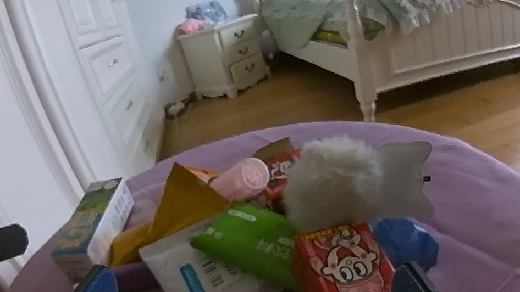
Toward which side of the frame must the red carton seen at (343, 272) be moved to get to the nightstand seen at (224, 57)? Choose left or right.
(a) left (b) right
a
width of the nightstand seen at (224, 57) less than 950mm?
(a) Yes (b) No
a
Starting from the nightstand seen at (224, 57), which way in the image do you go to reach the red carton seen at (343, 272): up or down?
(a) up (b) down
b
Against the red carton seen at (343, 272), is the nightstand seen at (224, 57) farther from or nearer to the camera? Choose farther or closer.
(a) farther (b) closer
a
